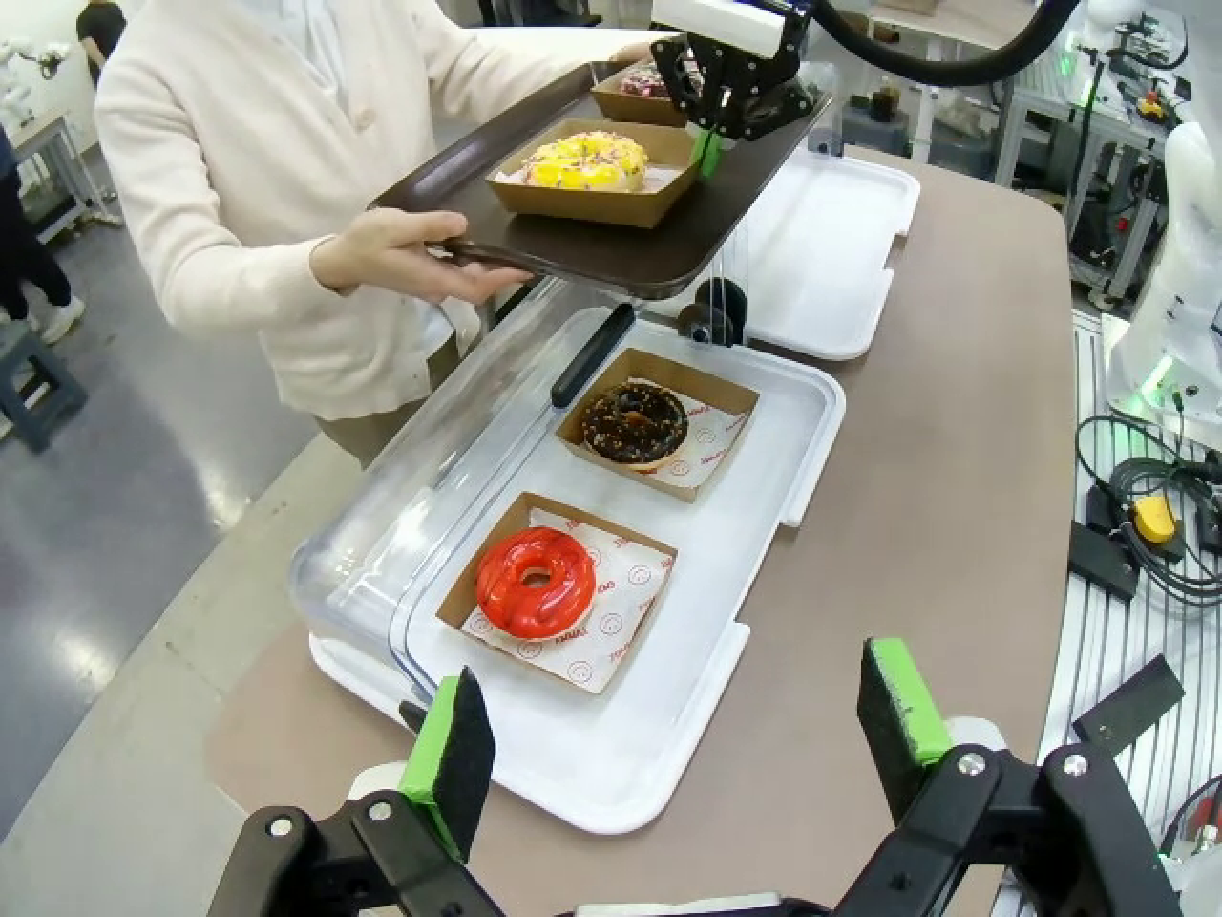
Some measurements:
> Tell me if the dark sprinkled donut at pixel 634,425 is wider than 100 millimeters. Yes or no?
no
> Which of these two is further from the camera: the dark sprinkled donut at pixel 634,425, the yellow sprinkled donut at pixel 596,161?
dark sprinkled donut
